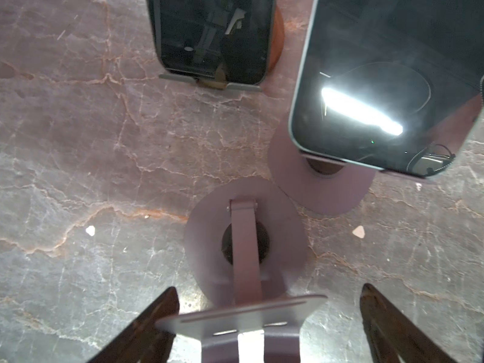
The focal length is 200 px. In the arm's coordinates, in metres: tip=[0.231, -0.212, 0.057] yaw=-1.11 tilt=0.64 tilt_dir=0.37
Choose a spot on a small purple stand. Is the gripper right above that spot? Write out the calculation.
Small purple stand: at (329, 194)
Where the gripper would land: (264, 281)
Gap right in the image ≈ 0.050 m
Gap up in the image ≈ 0.050 m
Image right, in the arm's axes = (cos(yaw), sin(yaw)) = (cos(-1.11), sin(-1.11)) = (0.445, -0.896)
Image up, in the arm's axes = (-sin(yaw), cos(yaw)) = (0.896, 0.445)
Move = gap right × image right + gap up × image up = 0.050 × (0.445, -0.896) + 0.050 × (0.896, 0.445) = (0.067, -0.023) m
New position = tip + move = (0.231, -0.212) + (0.067, -0.023) = (0.298, -0.235) m
Length of the move = √(0.067² + (-0.023)²) = 0.071 m
Lined up (within 0.02 m)? 0.071 ≥ 0.02, so no
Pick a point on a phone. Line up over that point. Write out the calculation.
Phone: at (403, 64)
Where the gripper would land: (264, 281)
Gap right in the image ≈ 0.048 m
Gap up in the image ≈ 0.085 m
Image right, in the arm's axes = (cos(yaw), sin(yaw)) = (cos(-1.11), sin(-1.11)) = (0.445, -0.896)
Image up, in the arm's axes = (-sin(yaw), cos(yaw)) = (0.896, 0.445)
Move = gap right × image right + gap up × image up = 0.048 × (0.445, -0.896) + 0.085 × (0.896, 0.445) = (0.098, -0.005) m
New position = tip + move = (0.231, -0.212) + (0.098, -0.005) = (0.329, -0.217) m
Length of the move = √(0.098² + (-0.005)²) = 0.098 m
Lined up before moving (within 0.02 m)? 0.098 ≥ 0.02, so no
